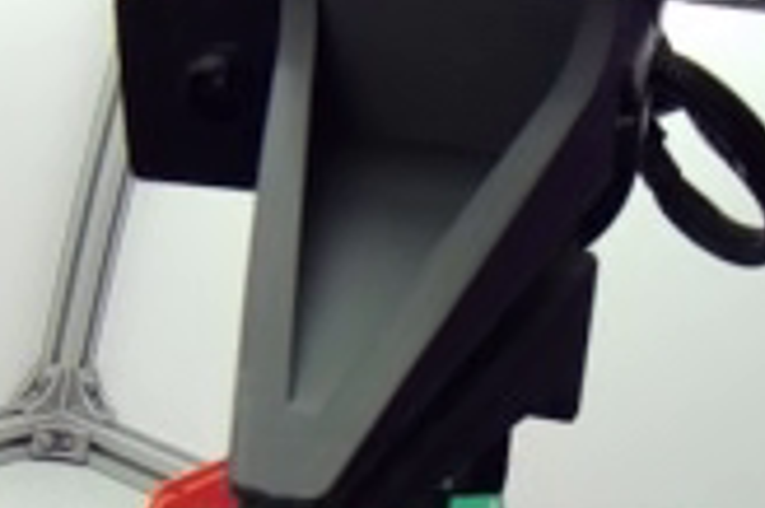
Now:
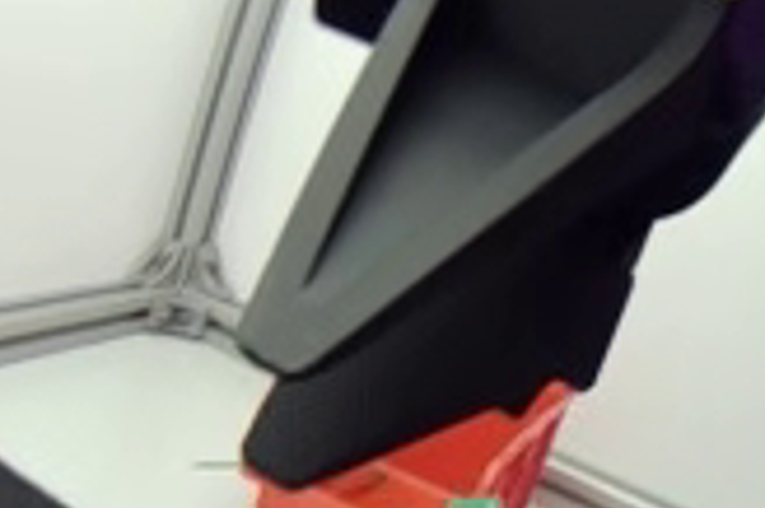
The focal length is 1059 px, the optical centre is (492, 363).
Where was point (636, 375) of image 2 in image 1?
[519, 475]
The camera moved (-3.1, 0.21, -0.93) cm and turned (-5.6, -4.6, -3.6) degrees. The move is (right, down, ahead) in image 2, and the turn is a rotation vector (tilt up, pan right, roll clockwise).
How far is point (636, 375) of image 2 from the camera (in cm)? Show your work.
Match in image 1: (519, 475)
Lens distortion: small
Without the rotation = (519, 475) rotated by (5.6, 4.6, 3.6) degrees = (600, 376)
Shift in x = 600 − 636 = -36 px
Pixels from centre = 600 − 492 = 108 px
Depth = (focal length × move right − pixels from centre × move ahead) / shift = (1059 × (-3.1) − 108 × (-0.93)) / (-36) = (-3282.9 − (-100.44)) / (-36) = -3182.46 / (-36) = 88.4 cm
